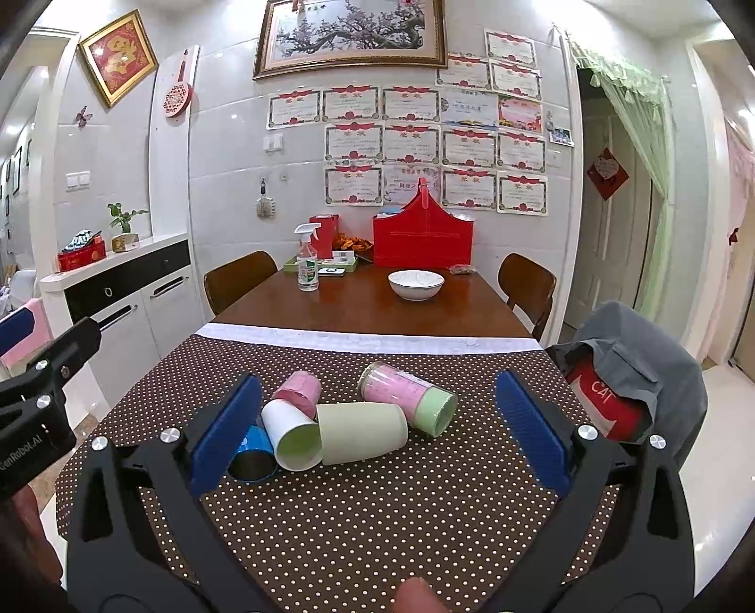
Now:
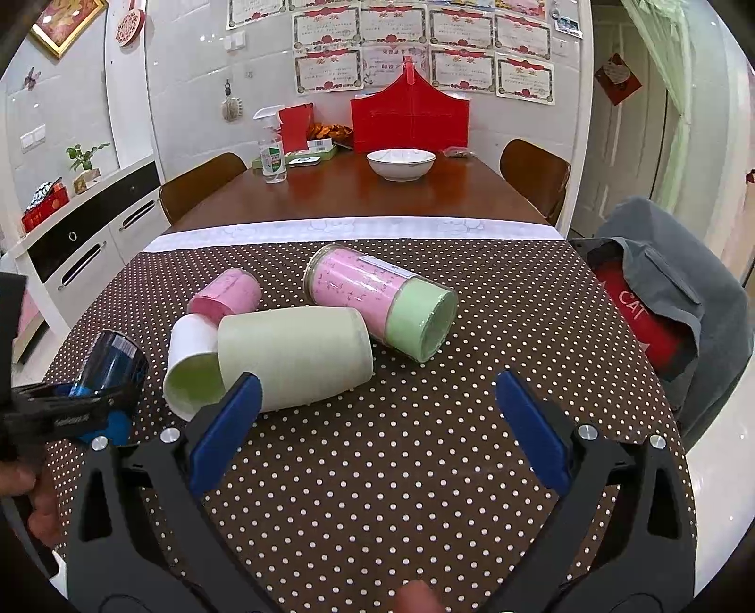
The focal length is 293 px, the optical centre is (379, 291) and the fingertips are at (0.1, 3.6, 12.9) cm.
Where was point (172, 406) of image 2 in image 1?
[279, 461]
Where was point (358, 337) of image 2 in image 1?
[401, 420]
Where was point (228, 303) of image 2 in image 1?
[306, 395]
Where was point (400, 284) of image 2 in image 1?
[424, 390]
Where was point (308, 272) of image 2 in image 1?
[361, 380]
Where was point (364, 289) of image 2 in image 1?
[401, 393]
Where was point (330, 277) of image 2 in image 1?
[377, 384]
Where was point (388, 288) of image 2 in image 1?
[416, 393]
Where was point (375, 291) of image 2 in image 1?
[408, 394]
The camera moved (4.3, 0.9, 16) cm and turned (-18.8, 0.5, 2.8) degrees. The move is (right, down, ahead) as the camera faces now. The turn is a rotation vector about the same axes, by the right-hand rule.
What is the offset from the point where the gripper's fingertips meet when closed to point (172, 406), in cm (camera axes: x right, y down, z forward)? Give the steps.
Match in image 1: (279, 461)
Lens distortion: too large to triangulate
Estimated depth ≈ 17.3 cm
Right of the camera ≈ -16.3 cm
Down from the camera ≈ 9.1 cm
From the fingertips = (right, down, depth) − fingertips = (-16.3, 9.1, 17.3) − (0.1, 3.6, 12.9) = (-16.4, 5.5, 4.4) cm
Between the fingers? no
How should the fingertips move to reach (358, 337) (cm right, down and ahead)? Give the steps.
Match in image 1: (401, 420)
Lens distortion: too large to triangulate
Estimated depth ≈ 20.4 cm
Right of the camera = (x − centre x) × depth ÷ focal length = (358 − 379) × 20.4 ÷ 293 = -1.5 cm
Down from the camera = (y − centre y) × depth ÷ focal length = (337 − 291) × 20.4 ÷ 293 = 3.2 cm
From the fingertips = (right, down, depth) − fingertips = (-1.5, 3.2, 20.4) − (0.1, 3.6, 12.9) = (-1.6, -0.4, 7.5) cm
Between the fingers? no
